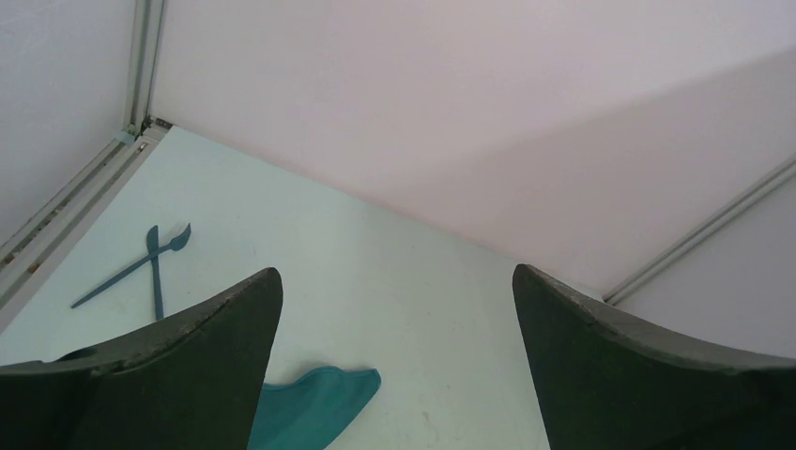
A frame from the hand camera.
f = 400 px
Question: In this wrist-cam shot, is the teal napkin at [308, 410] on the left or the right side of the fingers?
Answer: Aligning the TCP with the teal napkin at [308, 410] requires a shift to the left.

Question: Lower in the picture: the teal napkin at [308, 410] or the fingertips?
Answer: The teal napkin at [308, 410] is lower in the picture.

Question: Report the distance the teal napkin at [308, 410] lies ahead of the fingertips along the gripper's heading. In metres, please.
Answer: Along the tool axis, the teal napkin at [308, 410] sits beyond the tool tip by 0.055 metres.

